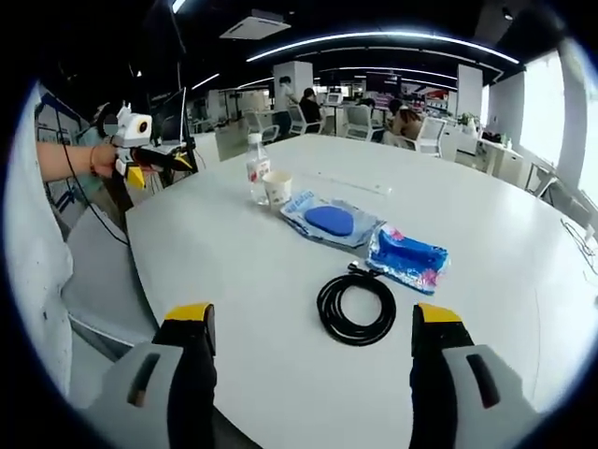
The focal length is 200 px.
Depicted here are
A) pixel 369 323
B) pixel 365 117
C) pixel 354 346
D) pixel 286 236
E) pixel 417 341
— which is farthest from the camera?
pixel 365 117

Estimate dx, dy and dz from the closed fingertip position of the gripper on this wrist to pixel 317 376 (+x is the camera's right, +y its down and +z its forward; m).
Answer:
(-0.003, 0.127, 0.044)

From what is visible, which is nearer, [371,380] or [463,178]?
[371,380]

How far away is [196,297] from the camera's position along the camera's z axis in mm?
263

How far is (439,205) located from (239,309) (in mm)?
536

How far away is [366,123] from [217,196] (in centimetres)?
251.3

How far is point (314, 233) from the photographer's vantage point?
0.39m

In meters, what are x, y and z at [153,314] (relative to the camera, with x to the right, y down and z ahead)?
(-0.259, 0.162, 0.219)

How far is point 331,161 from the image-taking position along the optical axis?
760mm

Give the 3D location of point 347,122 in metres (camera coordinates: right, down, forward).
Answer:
(0.567, -1.445, 2.715)

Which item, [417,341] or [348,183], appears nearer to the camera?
[417,341]

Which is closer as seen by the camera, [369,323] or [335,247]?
[369,323]

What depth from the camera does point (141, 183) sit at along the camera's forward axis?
21.7 cm

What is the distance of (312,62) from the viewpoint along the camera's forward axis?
15.954 feet

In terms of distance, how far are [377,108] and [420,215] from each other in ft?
10.49

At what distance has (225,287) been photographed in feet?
0.94

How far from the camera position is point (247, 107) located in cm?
483.7

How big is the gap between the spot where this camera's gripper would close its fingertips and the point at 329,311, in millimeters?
132

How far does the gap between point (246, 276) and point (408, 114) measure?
261.9cm

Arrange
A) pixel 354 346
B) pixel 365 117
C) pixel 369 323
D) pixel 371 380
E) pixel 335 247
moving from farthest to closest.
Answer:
pixel 365 117, pixel 335 247, pixel 369 323, pixel 354 346, pixel 371 380

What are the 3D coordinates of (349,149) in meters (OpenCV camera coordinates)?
(0.198, -0.335, 0.917)

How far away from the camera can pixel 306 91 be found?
2.90 meters

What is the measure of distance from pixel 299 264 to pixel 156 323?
0.891 feet

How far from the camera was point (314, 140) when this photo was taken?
1109mm

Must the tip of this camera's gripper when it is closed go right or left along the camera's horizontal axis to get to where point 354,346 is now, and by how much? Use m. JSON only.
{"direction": "right", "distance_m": 0.044}

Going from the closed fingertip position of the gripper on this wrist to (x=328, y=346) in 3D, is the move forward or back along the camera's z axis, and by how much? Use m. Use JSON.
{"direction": "forward", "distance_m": 0.078}

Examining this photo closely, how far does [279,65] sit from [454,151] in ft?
16.67
